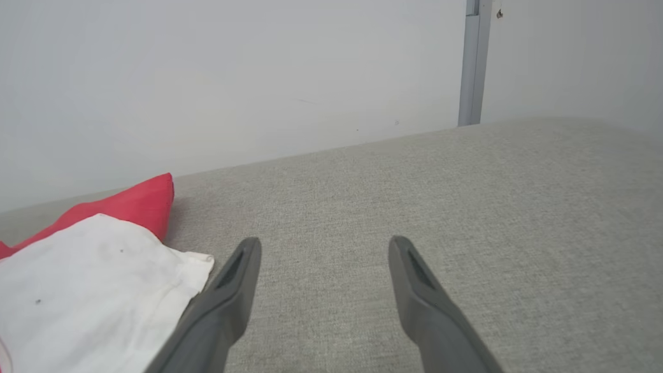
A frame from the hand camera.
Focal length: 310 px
pale wall (x, y) ... x=197, y=58
farther of the vertical metal strip and pixel x=546, y=312 ... The vertical metal strip
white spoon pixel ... Can't see any white spoon
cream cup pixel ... Not in the image
